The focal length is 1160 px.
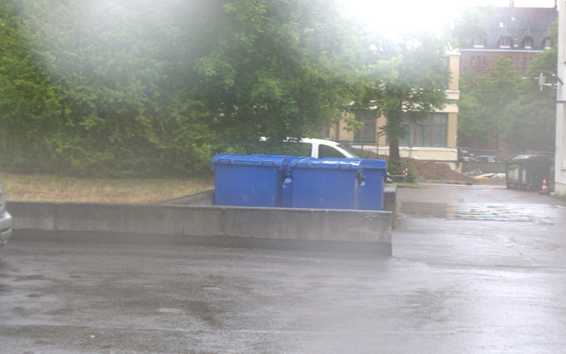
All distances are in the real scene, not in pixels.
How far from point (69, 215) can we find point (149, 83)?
7.68 metres

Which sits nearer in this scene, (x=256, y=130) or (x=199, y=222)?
(x=199, y=222)

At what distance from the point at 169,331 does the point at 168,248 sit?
5.33 metres

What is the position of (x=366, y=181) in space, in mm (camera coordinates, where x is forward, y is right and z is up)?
(19538, 1400, -70)

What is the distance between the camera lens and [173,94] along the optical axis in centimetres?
2439

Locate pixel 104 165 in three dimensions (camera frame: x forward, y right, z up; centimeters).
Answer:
(2365, -363, 24)

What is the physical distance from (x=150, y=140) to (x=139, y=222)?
9.32 metres

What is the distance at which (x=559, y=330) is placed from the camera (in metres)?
9.97

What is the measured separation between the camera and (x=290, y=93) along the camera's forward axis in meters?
24.4

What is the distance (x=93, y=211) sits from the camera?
15.3 m

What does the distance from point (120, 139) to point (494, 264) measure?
34.3ft

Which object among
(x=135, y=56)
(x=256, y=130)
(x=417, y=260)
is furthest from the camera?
(x=256, y=130)

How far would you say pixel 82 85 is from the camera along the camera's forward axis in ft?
77.0

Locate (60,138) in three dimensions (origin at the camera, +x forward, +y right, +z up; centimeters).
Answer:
(2383, -457, 78)

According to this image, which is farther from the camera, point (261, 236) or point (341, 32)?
point (341, 32)

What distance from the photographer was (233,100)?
25.2 metres

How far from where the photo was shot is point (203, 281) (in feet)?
41.9

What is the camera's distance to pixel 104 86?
2336 centimetres

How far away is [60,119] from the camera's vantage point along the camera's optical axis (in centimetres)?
2443

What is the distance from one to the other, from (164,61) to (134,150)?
189 centimetres

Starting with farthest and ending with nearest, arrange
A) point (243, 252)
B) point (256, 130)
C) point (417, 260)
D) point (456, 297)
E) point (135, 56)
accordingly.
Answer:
point (256, 130), point (135, 56), point (417, 260), point (243, 252), point (456, 297)

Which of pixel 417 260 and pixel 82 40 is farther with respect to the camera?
pixel 82 40

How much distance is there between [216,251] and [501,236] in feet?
27.1
